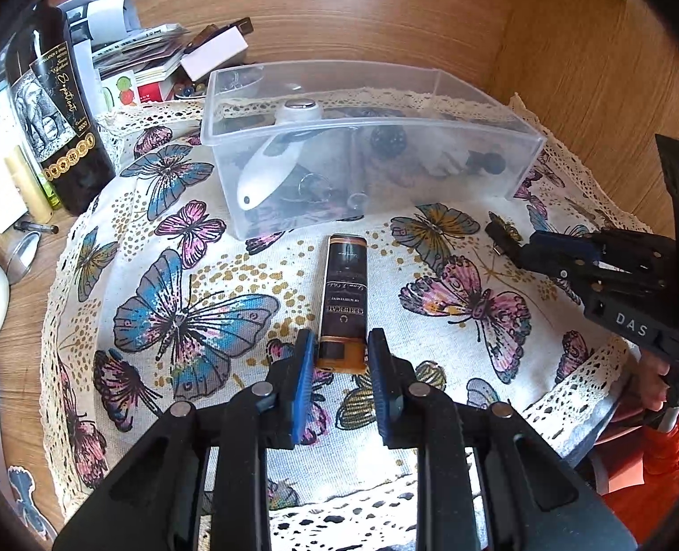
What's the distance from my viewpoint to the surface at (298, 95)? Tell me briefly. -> Measured from the camera, the surface at (298, 95) is 25.6 centimetres away.
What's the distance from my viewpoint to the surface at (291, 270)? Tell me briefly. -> Measured from the camera, the surface at (291, 270) is 15.1 centimetres away.
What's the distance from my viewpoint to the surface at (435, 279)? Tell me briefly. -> Measured from the camera, the surface at (435, 279) is 16.0 centimetres away.
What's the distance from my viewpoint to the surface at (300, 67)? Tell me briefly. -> Measured from the camera, the surface at (300, 67) is 20.3 centimetres away.
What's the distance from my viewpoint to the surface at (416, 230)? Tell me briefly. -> Measured from the camera, the surface at (416, 230) is 17.9 centimetres away.
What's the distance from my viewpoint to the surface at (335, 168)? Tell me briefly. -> Measured from the camera, the surface at (335, 168) is 13.9 centimetres away.
